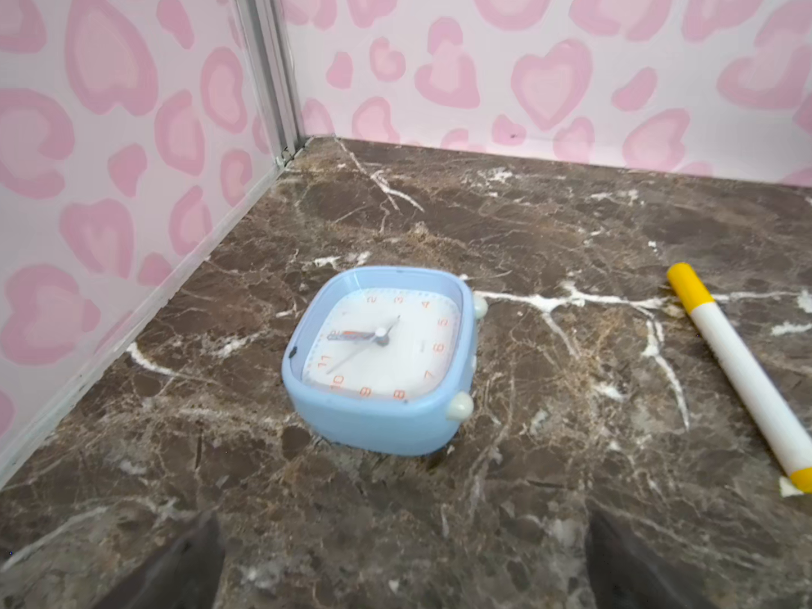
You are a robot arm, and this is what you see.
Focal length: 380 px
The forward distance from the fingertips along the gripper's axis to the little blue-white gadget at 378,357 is 9.6 cm.
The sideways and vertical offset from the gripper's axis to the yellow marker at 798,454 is 18.7 cm right and 4.3 cm down.
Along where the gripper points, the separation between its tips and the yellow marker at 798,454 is 6.6 cm.
